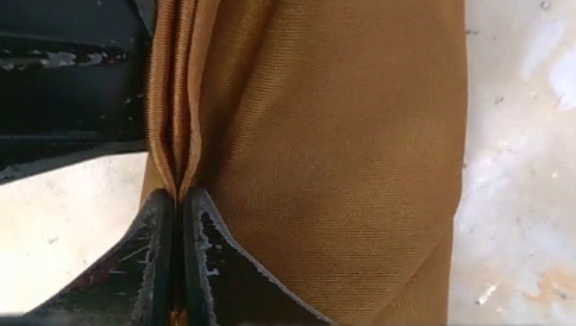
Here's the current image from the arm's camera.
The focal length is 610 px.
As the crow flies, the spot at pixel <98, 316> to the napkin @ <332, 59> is 92 millimeters.
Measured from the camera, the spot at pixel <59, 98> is 115 millimeters away.
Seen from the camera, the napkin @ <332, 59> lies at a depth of 147 millimeters.
